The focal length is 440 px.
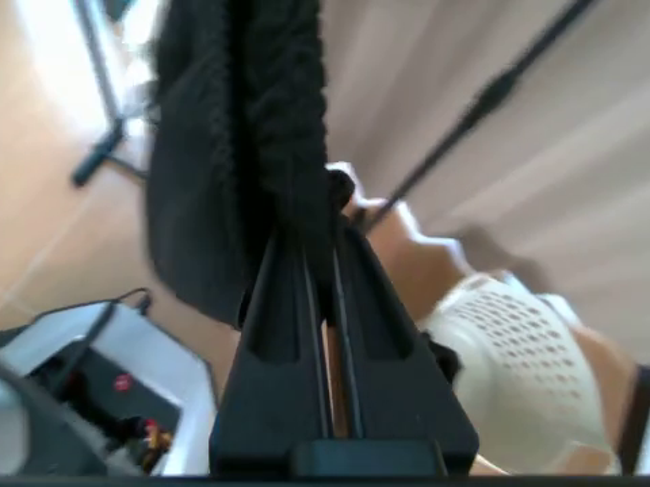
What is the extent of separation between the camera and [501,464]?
104.4cm

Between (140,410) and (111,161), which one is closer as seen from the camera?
(140,410)

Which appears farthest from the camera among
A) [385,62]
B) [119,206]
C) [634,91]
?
[119,206]

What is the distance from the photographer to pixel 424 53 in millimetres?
809

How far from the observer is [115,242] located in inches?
45.53

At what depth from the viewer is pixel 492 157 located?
94.2cm

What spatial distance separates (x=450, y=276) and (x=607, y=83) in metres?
0.740

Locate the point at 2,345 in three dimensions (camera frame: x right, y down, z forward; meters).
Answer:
(-0.693, 0.220, 0.874)

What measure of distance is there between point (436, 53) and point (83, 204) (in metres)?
0.972

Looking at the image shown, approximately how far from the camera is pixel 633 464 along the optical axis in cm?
120.5

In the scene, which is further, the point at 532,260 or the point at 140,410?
the point at 532,260

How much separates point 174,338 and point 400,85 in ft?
2.288

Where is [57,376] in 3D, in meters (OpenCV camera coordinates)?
(-0.520, 0.260, 0.804)

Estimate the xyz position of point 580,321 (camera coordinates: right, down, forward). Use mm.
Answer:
(743, 228, 1357)

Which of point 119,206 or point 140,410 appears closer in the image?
point 140,410

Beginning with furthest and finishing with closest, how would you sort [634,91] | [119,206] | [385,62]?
[119,206], [385,62], [634,91]

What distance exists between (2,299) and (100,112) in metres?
0.599

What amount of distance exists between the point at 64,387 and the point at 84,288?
0.350 metres

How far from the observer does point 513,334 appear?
1.208 m

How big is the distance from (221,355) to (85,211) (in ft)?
1.795

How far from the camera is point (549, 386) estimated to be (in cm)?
112.0

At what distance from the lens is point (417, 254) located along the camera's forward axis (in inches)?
51.80

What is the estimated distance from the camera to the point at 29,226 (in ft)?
3.642
